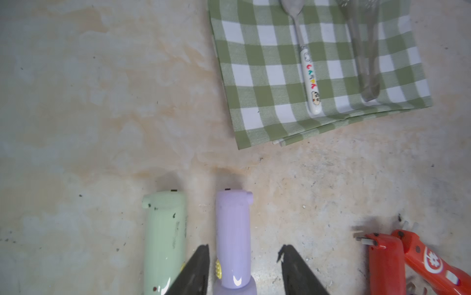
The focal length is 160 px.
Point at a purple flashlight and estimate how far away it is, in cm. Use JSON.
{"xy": [232, 230], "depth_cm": 16.4}
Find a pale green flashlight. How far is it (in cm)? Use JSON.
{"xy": [164, 235], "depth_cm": 14.9}
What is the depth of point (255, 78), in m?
0.199
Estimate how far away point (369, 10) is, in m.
0.243
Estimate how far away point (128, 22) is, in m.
0.181
